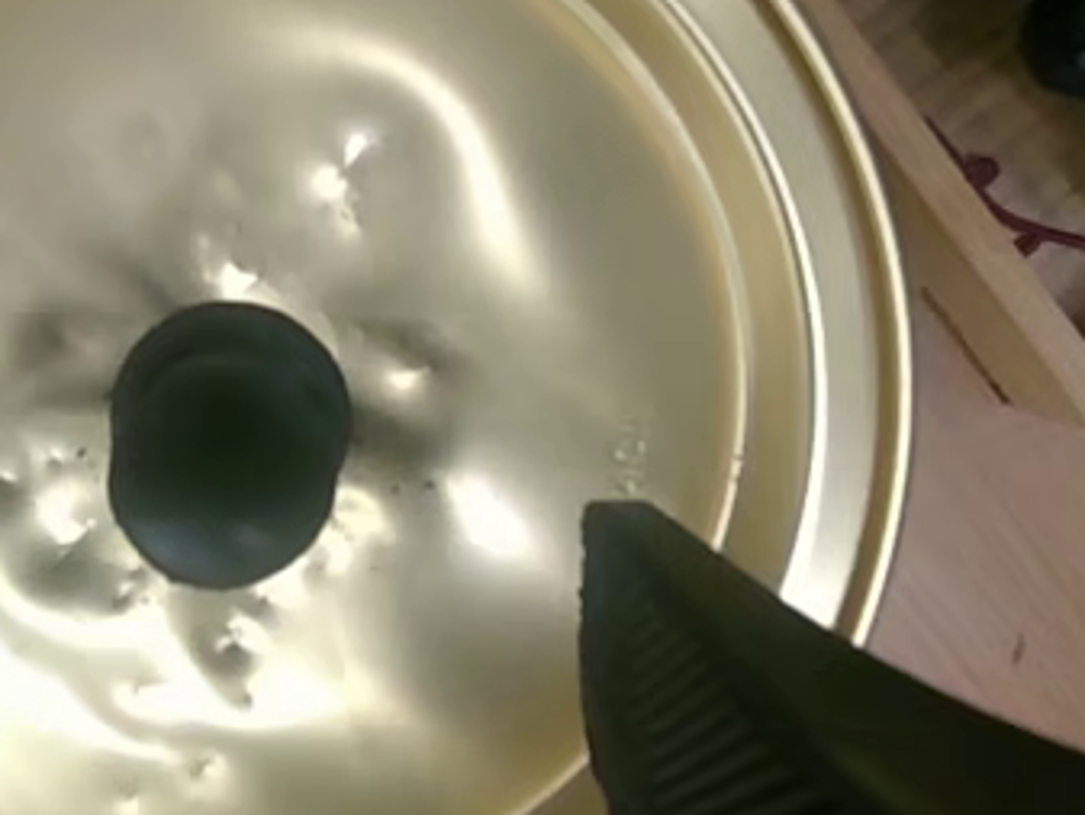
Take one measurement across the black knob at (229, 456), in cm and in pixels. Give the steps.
Actual size: about 3.2 cm
Opposite edges: (224, 591), (236, 302)
Size in the image = sqrt((236 - 224)^2 + (591 - 302)^2) = 289 px
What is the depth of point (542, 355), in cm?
15.7
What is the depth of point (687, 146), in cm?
16.0
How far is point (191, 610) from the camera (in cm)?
15.5
